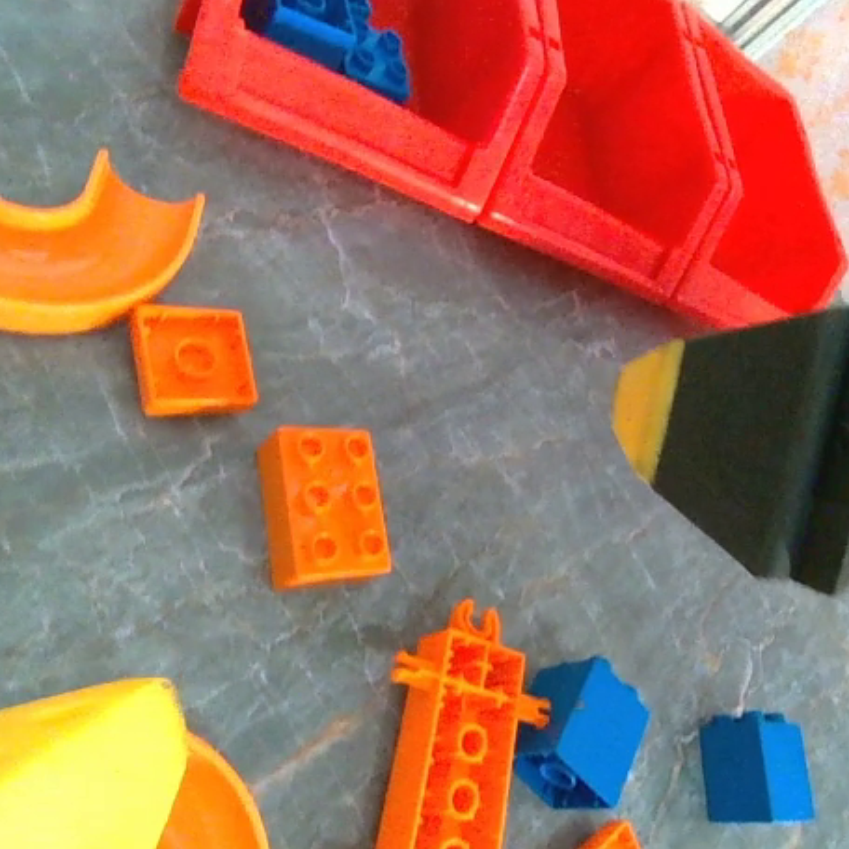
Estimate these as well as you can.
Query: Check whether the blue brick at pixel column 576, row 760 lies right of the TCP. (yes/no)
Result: yes
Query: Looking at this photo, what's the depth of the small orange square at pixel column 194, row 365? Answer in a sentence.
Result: From where the picture was taken, the small orange square at pixel column 194, row 365 is about 0.225 m away.
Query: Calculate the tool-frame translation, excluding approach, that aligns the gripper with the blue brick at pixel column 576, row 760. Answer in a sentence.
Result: Aligning the claw with the blue brick at pixel column 576, row 760 in the gripper frame takes 0.013 m to the right and 0.124 m down.
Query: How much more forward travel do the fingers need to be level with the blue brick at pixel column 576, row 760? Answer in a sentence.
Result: The along-axis distance from the fingertips to the blue brick at pixel column 576, row 760 works out to 0.099 m.
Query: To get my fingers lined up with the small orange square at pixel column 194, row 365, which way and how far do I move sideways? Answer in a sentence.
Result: The off-center distance of the small orange square at pixel column 194, row 365 from the gripper centerline is 0.106 m to the left.
